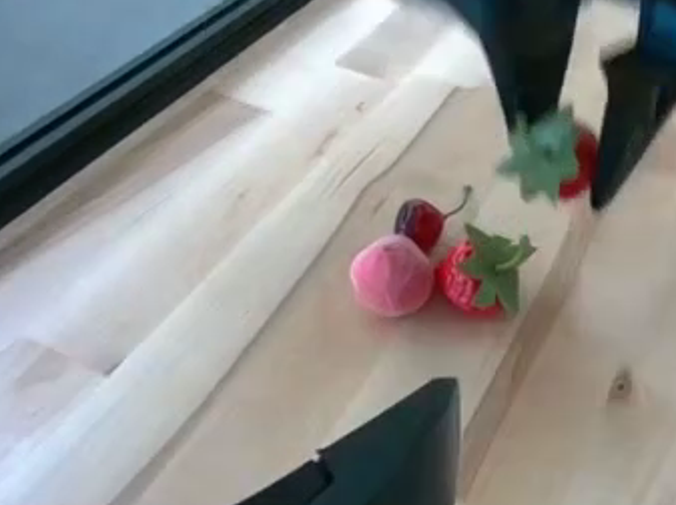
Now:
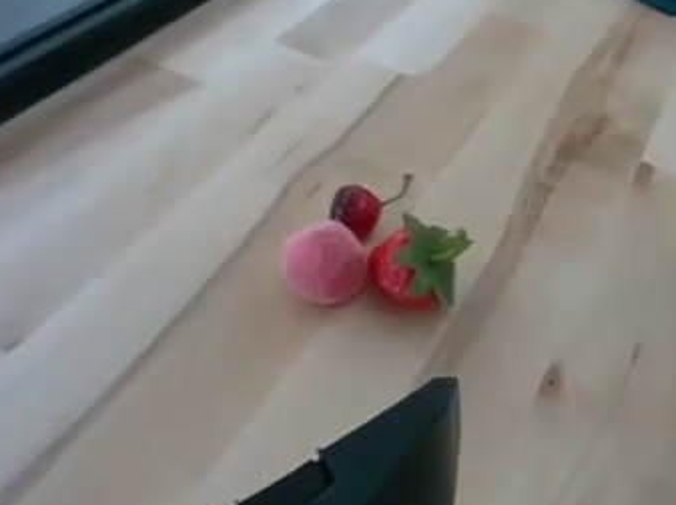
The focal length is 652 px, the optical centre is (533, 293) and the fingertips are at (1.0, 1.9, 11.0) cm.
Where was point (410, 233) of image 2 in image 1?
[473, 244]
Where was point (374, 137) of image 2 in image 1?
[433, 151]
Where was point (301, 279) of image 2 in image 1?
[371, 293]
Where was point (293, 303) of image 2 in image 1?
[365, 316]
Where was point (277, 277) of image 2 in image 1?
[349, 292]
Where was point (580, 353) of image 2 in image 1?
[649, 355]
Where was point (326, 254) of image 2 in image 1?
[394, 268]
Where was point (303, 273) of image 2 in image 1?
[373, 287]
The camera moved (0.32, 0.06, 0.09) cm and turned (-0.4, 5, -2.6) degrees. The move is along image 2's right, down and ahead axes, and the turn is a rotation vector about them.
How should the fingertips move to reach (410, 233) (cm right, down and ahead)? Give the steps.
In image 1: (473, 244)
Lens distortion: small
Corrected for the turn = (473, 244) rotated by (0.4, -5, 2.6) degrees = (417, 235)
Disparity in x = 417 − 410 = 7 px, too small to triangulate
Depth by eye ≈ 25.7 cm
Right of the camera = (x − centre x) × depth / focal length = (410 − 533) × 25.7 / 652 = -4.8 cm
Down from the camera = (y − centre y) × depth / focal length = (233 − 293) × 25.7 / 652 = -2.4 cm
Offset = (right, down, depth) − fingertips = (-4.8, -2.4, 25.7) − (1.0, 1.9, 11.0) = (-5.8, -4.3, 14.7) cm
Between the fingers? no
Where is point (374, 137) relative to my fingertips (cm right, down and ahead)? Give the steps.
In image 1: (433, 151)
Lens distortion: small
Corrected for the turn = (433, 151) rotated by (0.4, -5, 2.6) degrees = (380, 138)
Disparity in x = 380 − 374 = 6 px, too small to triangulate
Depth by eye ≈ 33.0 cm
Right of the camera = (x − centre x) × depth / focal length = (374 − 533) × 33.0 / 652 = -8.0 cm
Down from the camera = (y − centre y) × depth / focal length = (137 − 293) × 33.0 / 652 = -7.9 cm
Offset = (right, down, depth) − fingertips = (-8.0, -7.9, 33.0) − (1.0, 1.9, 11.0) = (-9.0, -9.8, 22.0) cm
Between the fingers? no
